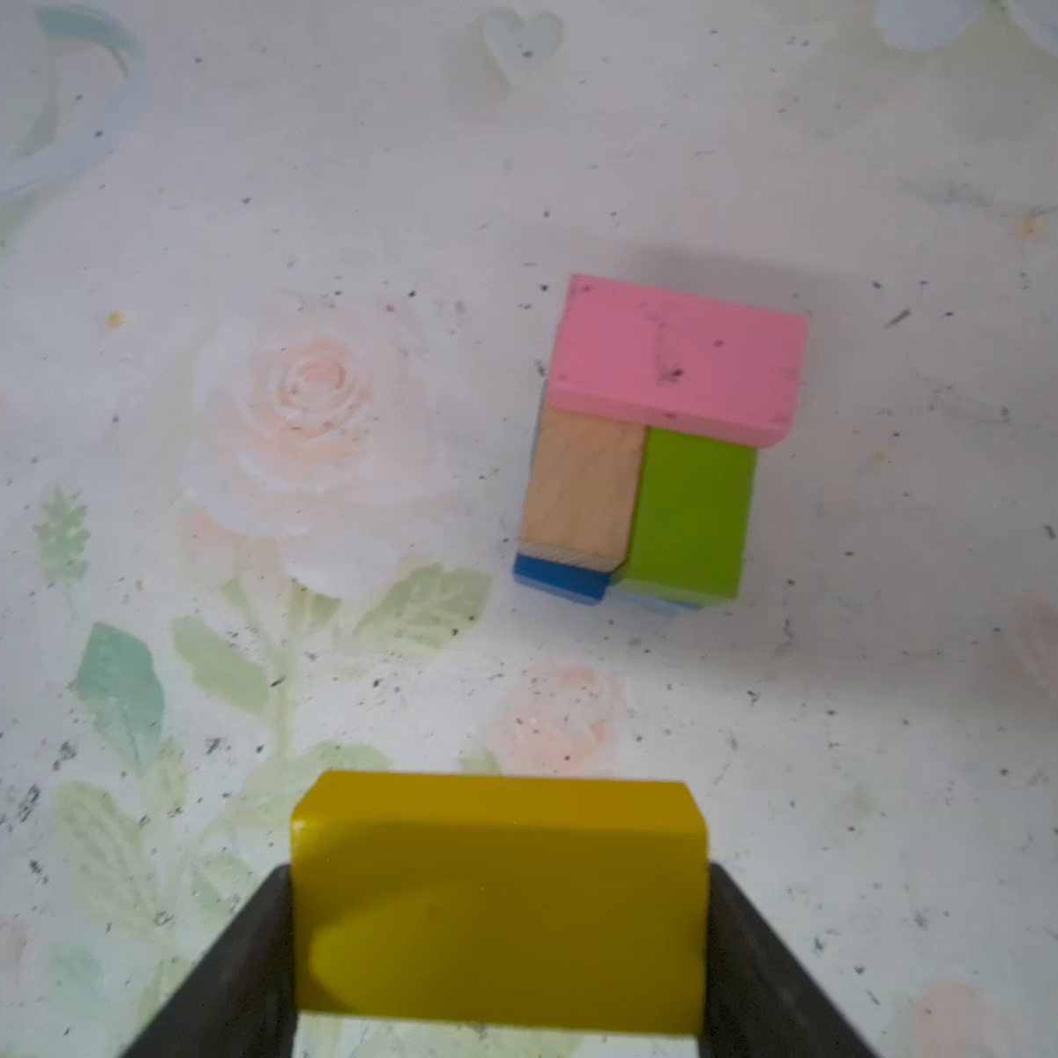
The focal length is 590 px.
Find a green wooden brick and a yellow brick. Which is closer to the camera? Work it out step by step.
Green wooden brick: at (699, 472), depth ≈ 15.6 cm
Yellow brick: at (505, 901), depth ≈ 8.5 cm
Comparison: 8.5 < 15.6
Answer: yellow brick
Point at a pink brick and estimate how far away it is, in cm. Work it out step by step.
Pixel: (675, 361)
Edges: (556, 340), (798, 385)
Span in pixels = √((798 - 556)² + (385 - 340)²) = 246 px
Physical span ≈ 5.9 cm
Depth = focal length · physical span / span in pixels = 590 · 5.9 / 246 = 14.2 cm
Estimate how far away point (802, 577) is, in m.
0.211
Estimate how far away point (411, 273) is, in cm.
23.3
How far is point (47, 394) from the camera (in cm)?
23.5
